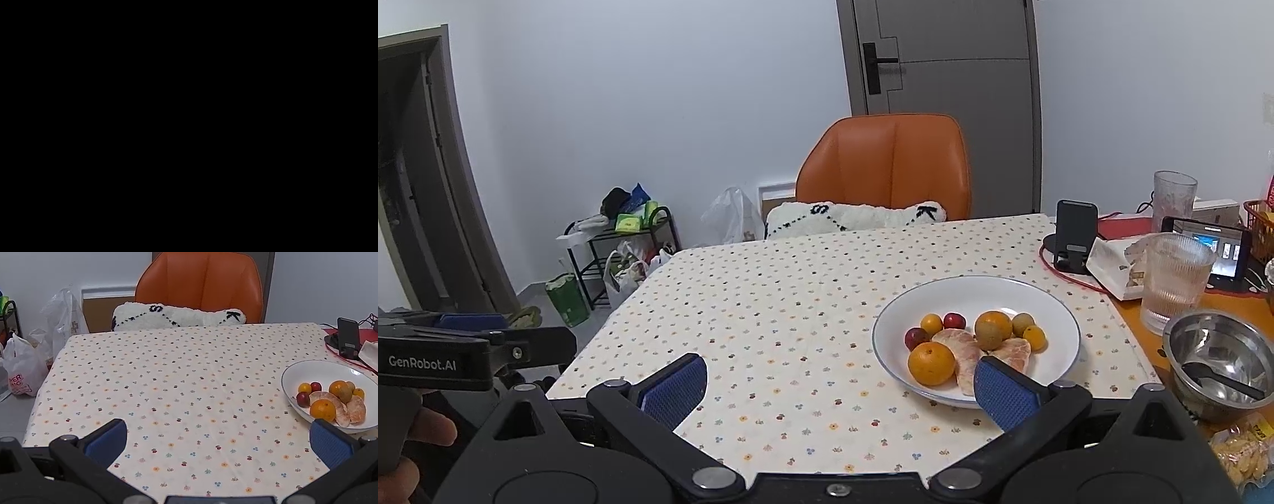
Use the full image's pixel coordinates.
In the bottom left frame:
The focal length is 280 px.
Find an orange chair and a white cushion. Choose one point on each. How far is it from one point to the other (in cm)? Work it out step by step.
Orange chair: at (201, 279), depth ≈ 103.9 cm
White cushion: at (179, 316), depth ≈ 96.0 cm
Offset in the image plane ≈ 17.2 cm
Depth offset = 103.9 - 96.0 = 7.9 cm
Straight-line distance = √(offset in the image plane² + depth offset²) = √(17.2² + 7.9²) = 18.9 cm
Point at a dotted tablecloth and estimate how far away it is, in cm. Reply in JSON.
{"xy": [177, 375], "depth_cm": 53.1}
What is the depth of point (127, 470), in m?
0.322
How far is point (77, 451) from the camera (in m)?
0.081
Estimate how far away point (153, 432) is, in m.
0.391
